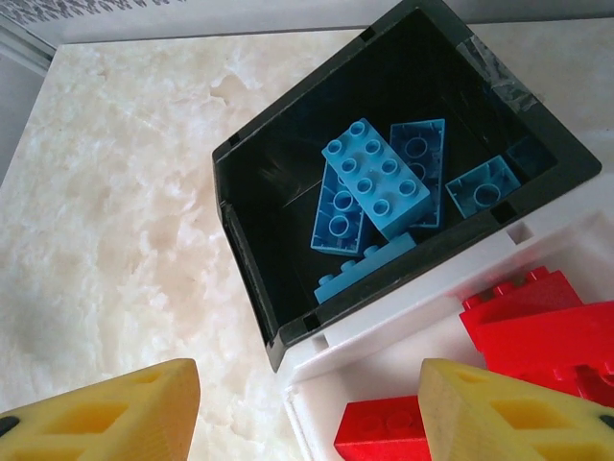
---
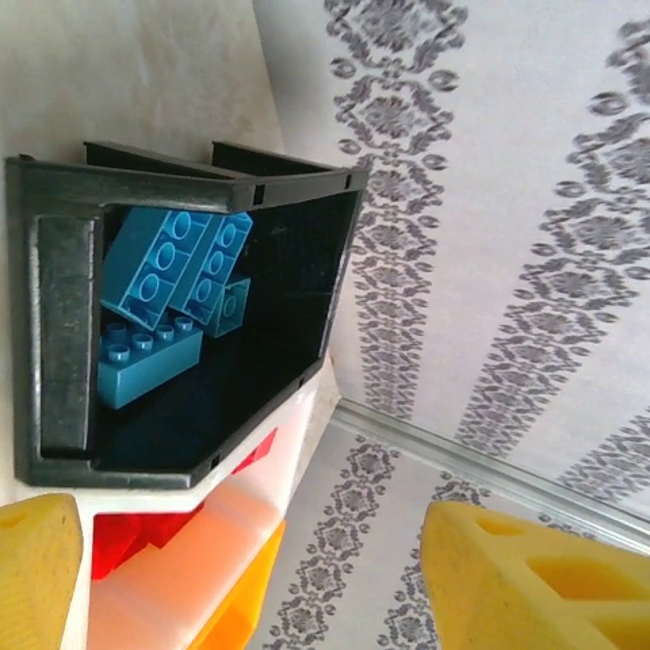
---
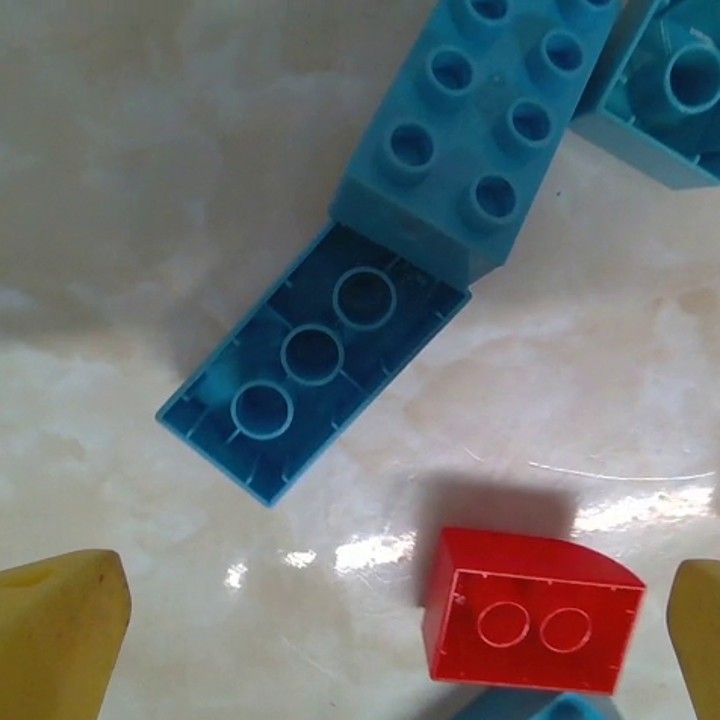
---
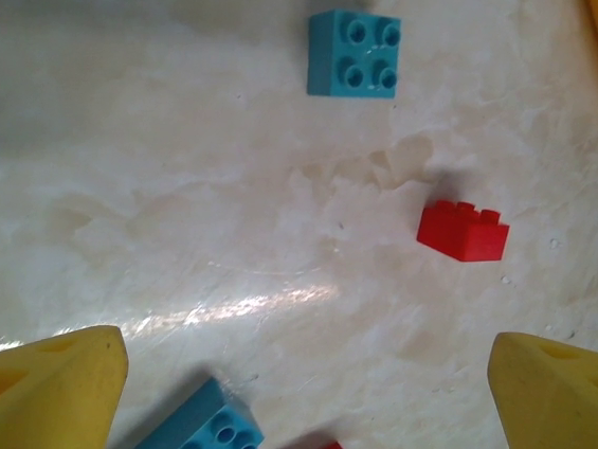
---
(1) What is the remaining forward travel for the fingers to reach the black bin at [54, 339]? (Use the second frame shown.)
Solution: 0.088 m.
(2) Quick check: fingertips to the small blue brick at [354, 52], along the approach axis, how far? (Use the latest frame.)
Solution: The small blue brick at [354, 52]: 0.099 m.
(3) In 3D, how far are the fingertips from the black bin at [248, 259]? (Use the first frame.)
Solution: Roughly 0.145 m.
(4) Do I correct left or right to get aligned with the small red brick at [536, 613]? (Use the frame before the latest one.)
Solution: Should be right.
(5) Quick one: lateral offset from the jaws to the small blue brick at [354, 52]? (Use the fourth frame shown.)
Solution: It's 0.017 m to the right.
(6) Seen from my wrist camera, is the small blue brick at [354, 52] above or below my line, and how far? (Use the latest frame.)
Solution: It's 0.052 m up.
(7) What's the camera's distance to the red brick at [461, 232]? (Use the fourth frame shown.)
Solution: Its depth is about 0.202 m.
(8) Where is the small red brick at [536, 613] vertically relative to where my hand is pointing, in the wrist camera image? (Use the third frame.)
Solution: Target offset 0.046 m down.
